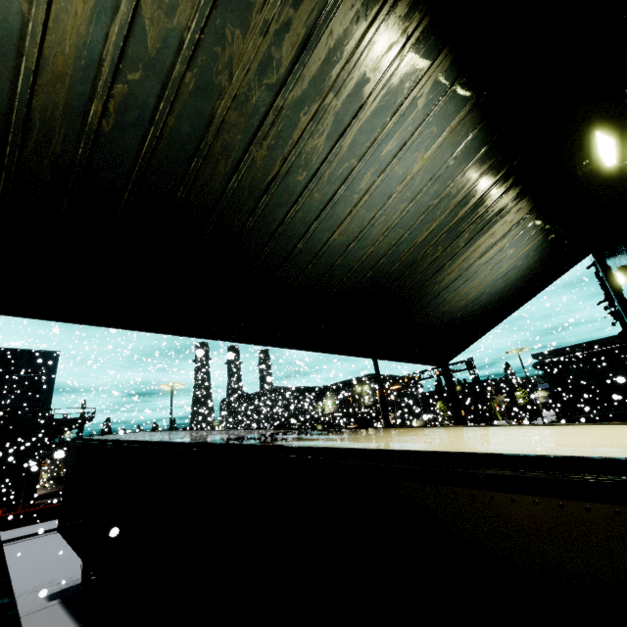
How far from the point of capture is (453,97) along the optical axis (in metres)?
4.21

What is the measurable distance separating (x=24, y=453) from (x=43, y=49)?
3747 cm

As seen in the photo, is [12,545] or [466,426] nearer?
[466,426]

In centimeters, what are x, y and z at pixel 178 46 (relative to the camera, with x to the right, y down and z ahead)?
(-120, -238, 279)

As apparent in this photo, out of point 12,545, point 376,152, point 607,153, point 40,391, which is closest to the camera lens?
point 607,153

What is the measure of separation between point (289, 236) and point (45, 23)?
10.3 feet

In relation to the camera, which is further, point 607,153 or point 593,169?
point 593,169

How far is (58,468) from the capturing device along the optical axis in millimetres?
47625

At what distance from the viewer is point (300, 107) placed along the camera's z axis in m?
3.55

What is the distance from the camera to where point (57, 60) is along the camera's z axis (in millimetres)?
2566

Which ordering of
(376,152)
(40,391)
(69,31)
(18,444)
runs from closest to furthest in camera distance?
1. (69,31)
2. (376,152)
3. (18,444)
4. (40,391)

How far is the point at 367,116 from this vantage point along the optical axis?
3.94 metres

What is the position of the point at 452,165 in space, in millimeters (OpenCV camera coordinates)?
(2252, -2412, 5094)

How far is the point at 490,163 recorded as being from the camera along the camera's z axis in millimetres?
5406

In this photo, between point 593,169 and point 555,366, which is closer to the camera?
point 593,169

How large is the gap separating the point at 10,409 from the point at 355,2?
122 feet

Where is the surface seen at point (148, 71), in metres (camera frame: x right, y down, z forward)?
(-1.49, -2.19, 2.83)

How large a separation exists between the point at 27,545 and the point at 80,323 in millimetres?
21834

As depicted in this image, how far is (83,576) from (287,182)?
35.9 feet

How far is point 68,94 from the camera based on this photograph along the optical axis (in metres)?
2.74

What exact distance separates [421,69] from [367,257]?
9.47ft

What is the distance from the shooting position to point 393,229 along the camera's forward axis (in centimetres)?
568

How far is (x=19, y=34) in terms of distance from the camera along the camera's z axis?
2.39 meters
